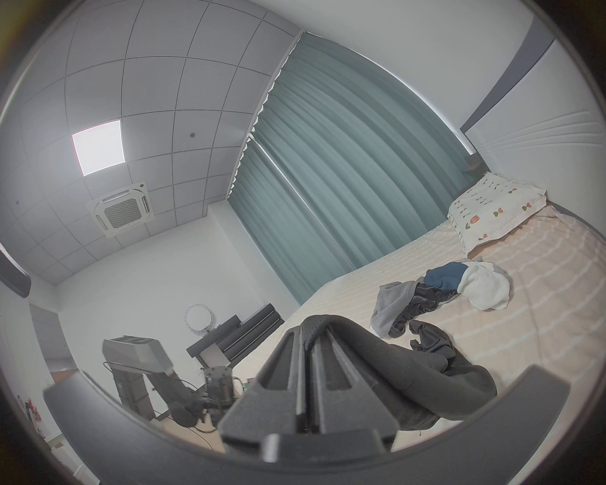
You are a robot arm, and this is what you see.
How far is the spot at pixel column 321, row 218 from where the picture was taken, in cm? 207.2
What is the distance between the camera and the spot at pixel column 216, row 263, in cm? 306.1
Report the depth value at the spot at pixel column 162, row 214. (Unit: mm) 2354
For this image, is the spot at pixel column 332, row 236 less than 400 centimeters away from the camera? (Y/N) Y
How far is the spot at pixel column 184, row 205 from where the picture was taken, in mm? 2623
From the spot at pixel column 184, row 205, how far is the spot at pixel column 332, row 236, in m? 2.730
